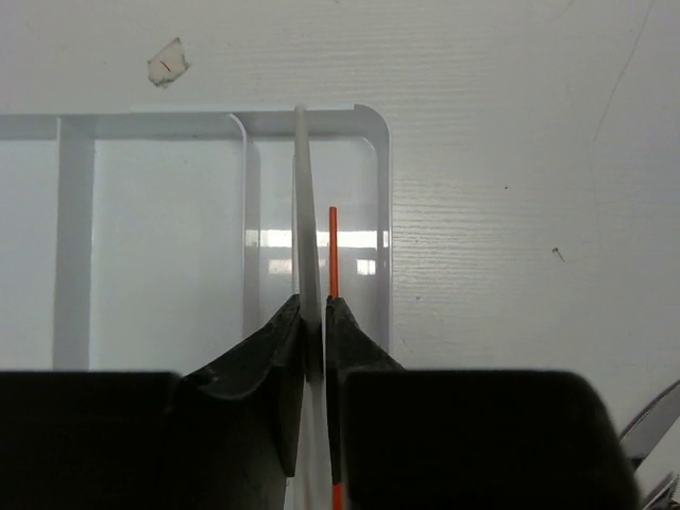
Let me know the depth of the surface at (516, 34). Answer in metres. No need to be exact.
0.25 m
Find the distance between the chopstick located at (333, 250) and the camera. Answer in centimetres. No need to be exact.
25 cm
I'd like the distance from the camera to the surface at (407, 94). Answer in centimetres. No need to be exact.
25 cm
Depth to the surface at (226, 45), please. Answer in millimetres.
256 mm
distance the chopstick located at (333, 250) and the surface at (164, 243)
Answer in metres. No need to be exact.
0.10 m
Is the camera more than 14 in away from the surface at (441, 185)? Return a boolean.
False
